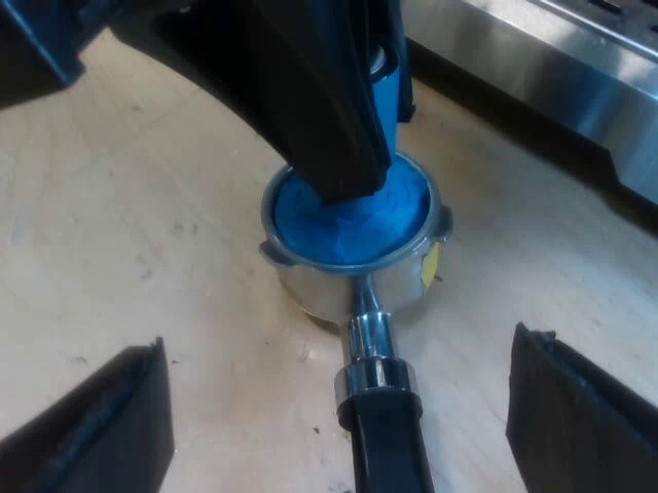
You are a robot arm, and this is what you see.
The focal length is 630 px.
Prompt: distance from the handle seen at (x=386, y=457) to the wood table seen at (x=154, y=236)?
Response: 13.2 centimeters

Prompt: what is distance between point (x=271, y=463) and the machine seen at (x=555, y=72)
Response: 17.5 centimeters

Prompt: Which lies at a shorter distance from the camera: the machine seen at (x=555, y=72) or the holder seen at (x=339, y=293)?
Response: The holder

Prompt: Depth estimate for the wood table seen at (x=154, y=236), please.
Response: 25.2 centimeters

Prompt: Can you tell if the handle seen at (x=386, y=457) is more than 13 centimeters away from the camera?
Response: Yes

